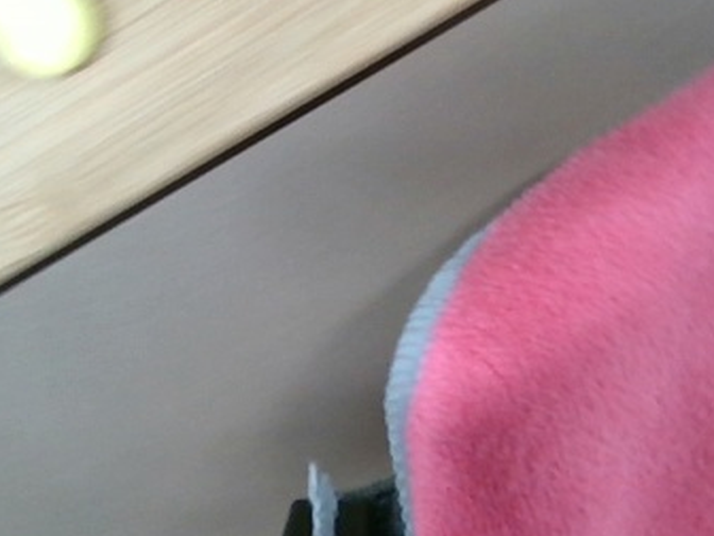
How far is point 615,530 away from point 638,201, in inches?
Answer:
Close to 3 inches.
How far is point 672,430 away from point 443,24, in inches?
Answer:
Close to 4 inches.
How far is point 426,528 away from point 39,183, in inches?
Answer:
Close to 5 inches.
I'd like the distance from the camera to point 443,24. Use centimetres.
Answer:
20 centimetres, roughly.
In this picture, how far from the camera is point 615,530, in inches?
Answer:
Around 7 inches.
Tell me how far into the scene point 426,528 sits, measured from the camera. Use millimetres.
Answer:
About 172 millimetres from the camera.
